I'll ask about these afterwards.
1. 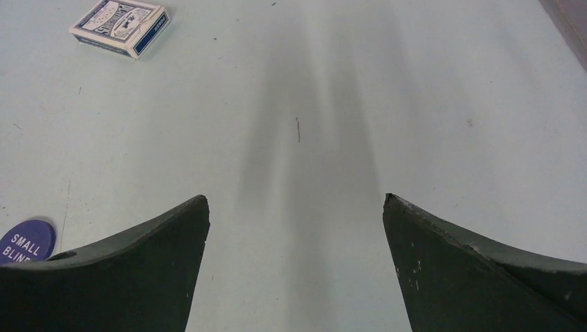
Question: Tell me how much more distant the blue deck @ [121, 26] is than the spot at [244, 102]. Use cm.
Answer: 4.6 centimetres

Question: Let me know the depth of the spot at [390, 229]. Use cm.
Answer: 13.7 centimetres

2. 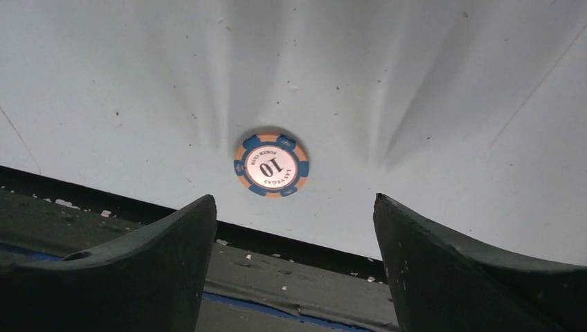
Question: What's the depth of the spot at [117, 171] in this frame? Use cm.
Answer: 17.3 centimetres

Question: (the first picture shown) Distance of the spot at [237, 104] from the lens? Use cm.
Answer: 27.7 centimetres

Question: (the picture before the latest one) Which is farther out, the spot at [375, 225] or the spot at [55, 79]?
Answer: the spot at [55, 79]

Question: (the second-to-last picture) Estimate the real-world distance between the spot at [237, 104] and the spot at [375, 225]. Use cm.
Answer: 16.3 centimetres

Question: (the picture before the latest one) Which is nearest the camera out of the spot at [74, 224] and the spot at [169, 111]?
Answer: the spot at [74, 224]

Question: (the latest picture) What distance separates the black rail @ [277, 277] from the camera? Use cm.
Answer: 20.9 centimetres

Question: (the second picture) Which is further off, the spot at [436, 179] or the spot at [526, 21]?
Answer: the spot at [436, 179]

